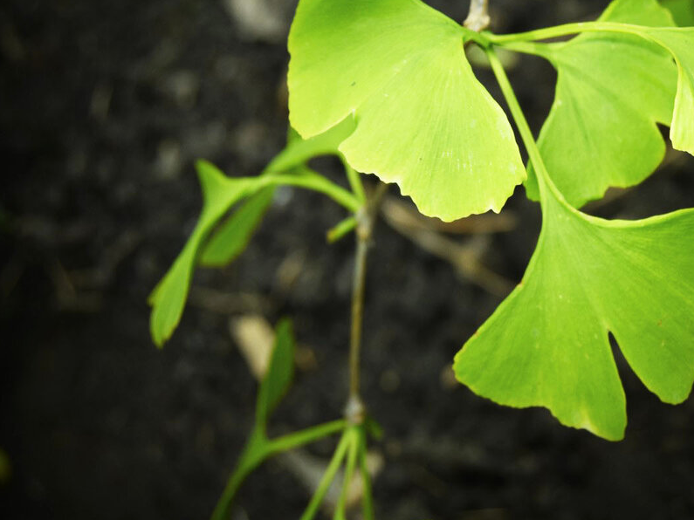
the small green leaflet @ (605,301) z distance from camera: 17.2 cm
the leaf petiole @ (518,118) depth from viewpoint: 17.2 cm
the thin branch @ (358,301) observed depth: 21.9 cm
